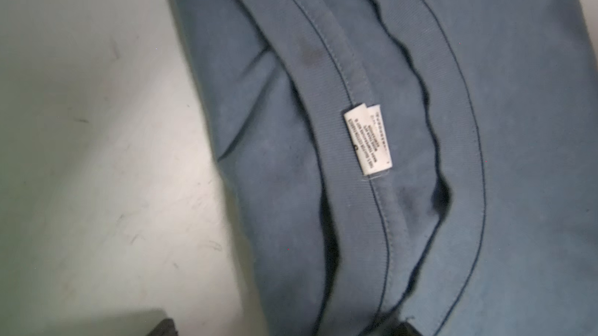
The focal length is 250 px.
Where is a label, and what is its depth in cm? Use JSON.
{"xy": [364, 119], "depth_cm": 10.0}
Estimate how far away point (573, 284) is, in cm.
12.2
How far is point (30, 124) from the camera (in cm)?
8.7
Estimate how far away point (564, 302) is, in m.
0.120
